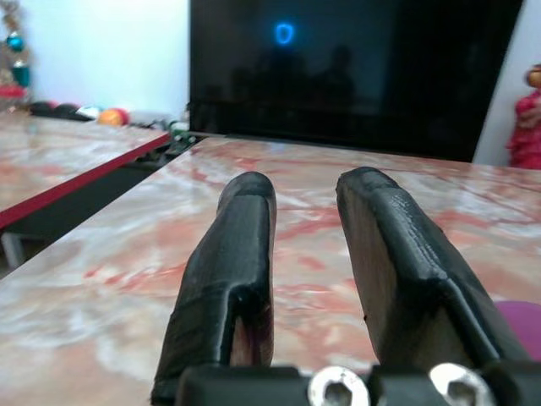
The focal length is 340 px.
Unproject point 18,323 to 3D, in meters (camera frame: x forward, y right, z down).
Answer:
(0.237, -0.178, 0.087)

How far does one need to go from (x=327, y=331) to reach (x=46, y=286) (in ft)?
0.751

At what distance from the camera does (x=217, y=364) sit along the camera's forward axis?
5.9 centimetres

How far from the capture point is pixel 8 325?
0.770 ft

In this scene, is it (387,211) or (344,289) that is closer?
(387,211)

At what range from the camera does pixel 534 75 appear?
1.014 m

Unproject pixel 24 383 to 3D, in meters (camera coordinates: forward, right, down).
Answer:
(0.194, -0.142, 0.106)

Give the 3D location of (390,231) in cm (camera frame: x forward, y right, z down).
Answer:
(6.7, 2.3, 0.6)

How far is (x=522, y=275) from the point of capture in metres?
0.349

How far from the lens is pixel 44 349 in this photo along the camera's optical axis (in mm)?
217

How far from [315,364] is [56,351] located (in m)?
0.168

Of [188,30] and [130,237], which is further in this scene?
[188,30]

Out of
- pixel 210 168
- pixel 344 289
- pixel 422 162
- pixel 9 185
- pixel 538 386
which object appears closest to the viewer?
pixel 538 386

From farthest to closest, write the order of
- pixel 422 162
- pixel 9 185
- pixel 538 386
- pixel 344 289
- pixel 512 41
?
1. pixel 512 41
2. pixel 422 162
3. pixel 9 185
4. pixel 344 289
5. pixel 538 386

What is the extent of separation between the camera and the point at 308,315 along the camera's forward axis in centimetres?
26.4

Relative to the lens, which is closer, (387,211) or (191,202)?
(387,211)

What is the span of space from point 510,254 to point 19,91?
1498 mm

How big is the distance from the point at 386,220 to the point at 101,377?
208 mm

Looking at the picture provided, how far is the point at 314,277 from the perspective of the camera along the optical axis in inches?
12.32

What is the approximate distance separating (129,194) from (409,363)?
0.448m

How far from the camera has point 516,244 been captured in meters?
0.416

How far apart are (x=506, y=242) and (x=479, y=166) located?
452mm

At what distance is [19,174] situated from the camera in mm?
477
